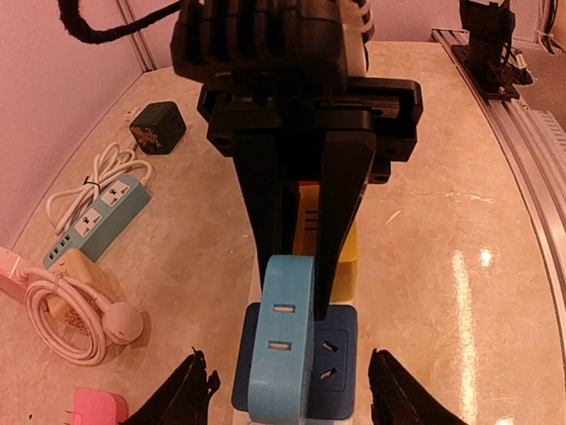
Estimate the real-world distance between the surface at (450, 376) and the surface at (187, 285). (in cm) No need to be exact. Somewhere around 24 centimeters.
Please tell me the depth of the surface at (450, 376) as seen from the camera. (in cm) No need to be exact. It's 19 centimeters away.
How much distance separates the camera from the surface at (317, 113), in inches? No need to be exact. It's about 5 inches away.
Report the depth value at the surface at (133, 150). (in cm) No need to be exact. Roughly 45 centimeters.
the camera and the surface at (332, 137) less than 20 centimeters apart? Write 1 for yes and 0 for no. 1
